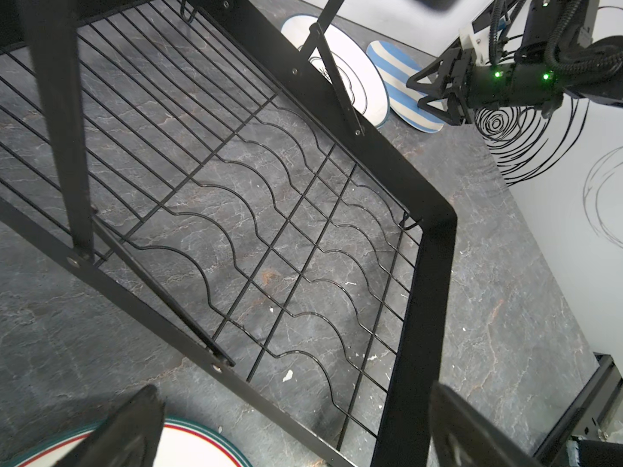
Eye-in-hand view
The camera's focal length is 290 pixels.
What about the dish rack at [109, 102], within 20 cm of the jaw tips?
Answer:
no
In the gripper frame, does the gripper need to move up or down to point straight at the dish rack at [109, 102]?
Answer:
up
